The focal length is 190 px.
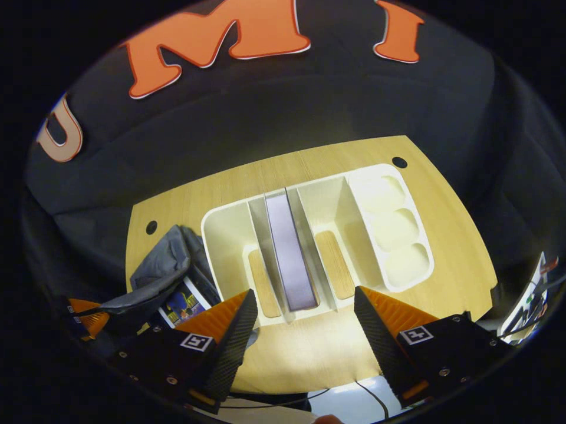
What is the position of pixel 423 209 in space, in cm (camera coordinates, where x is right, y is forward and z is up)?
(36.7, 40.0, 1.1)

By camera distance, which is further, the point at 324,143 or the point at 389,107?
the point at 324,143

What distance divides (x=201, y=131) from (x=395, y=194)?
1.509 ft

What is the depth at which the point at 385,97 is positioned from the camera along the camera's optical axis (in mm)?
369

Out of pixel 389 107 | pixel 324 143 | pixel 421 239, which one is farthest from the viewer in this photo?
pixel 324 143

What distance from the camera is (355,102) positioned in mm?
391

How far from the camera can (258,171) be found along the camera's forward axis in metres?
0.562

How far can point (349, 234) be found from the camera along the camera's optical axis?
0.348 metres

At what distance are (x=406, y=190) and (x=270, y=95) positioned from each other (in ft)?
1.174

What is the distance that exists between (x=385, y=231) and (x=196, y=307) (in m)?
0.418

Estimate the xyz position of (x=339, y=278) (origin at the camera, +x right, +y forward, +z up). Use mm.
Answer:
(116, 361, -159)

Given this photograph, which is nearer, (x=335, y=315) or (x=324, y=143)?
(x=335, y=315)

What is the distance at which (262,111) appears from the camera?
1.280 ft

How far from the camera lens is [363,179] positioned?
284mm

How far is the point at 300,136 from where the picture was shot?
0.507 metres

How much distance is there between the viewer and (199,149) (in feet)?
1.541

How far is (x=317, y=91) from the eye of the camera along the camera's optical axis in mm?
353

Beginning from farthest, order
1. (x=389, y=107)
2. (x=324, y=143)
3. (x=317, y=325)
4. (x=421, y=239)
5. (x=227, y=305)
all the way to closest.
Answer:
(x=324, y=143) > (x=389, y=107) > (x=317, y=325) > (x=421, y=239) > (x=227, y=305)

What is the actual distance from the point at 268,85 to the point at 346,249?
17.57 inches

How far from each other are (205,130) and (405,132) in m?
0.653

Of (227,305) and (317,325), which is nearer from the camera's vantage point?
(227,305)

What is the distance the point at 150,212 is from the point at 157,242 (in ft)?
0.531

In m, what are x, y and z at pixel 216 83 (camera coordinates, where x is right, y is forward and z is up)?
(-0.143, 0.283, 0.297)
